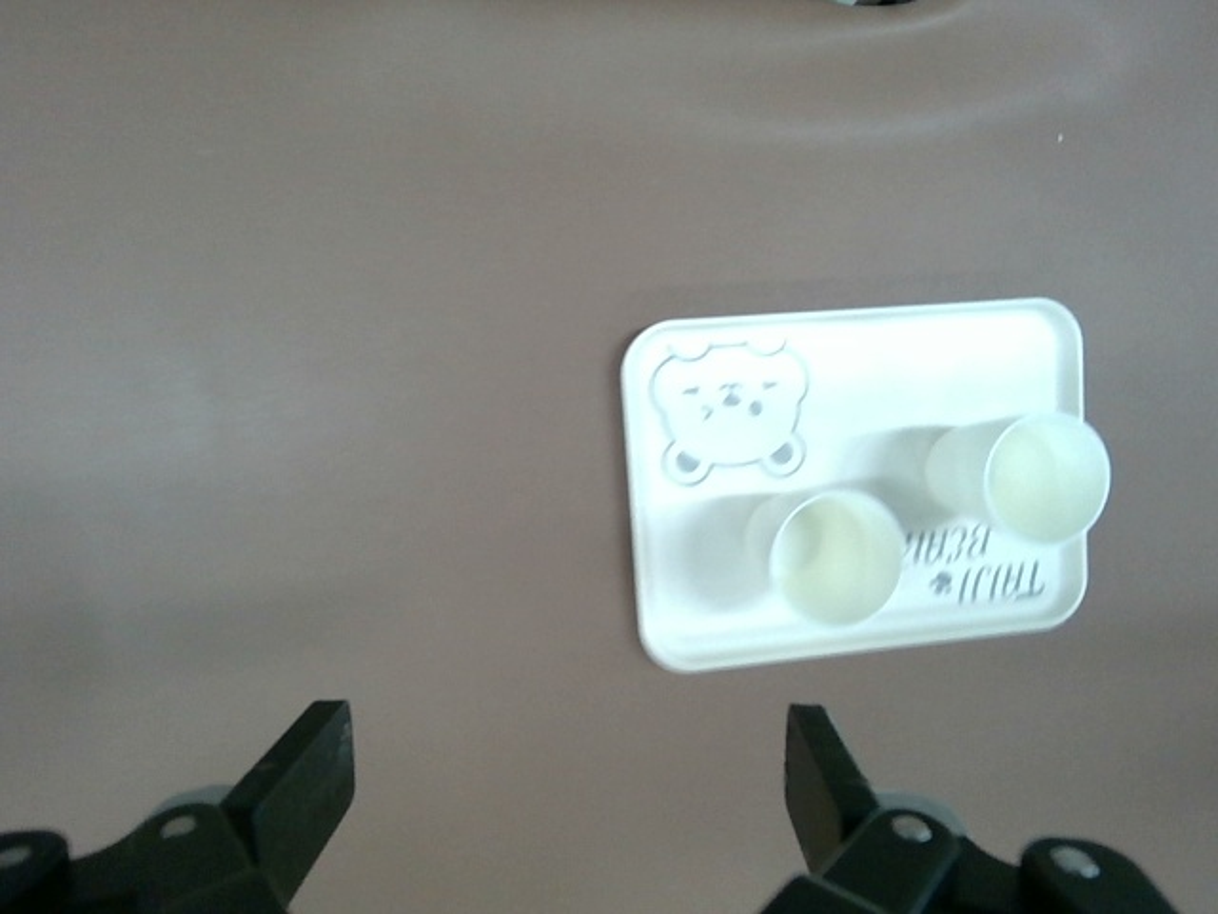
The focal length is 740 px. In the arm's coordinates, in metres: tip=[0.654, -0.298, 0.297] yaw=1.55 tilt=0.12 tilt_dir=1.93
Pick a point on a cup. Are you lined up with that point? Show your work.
Cup: at (1030, 475)
Where the gripper would land: (544, 545)
Gap right in the picture ≈ 0.303 m
Gap up in the picture ≈ 0.037 m
Picture right, in the arm's axes = (cos(yaw), sin(yaw)) = (cos(1.55), sin(1.55)) = (0.021, 1.000)
Picture up, in the arm's axes = (-sin(yaw), cos(yaw)) = (-1.000, 0.021)
Move = gap right * picture right + gap up * picture up = 0.303 * (0.021, 1.000) + 0.037 * (-1.000, 0.021) = (-0.031, 0.304) m
Target = tip + move = (0.654, -0.298) + (-0.031, 0.304) = (0.623, 0.006) m
Length of the move = sqrt((-0.031)^2 + 0.304^2) = 0.306 m
Lined up (within 0.02 m)? 0.306 >= 0.02, so no
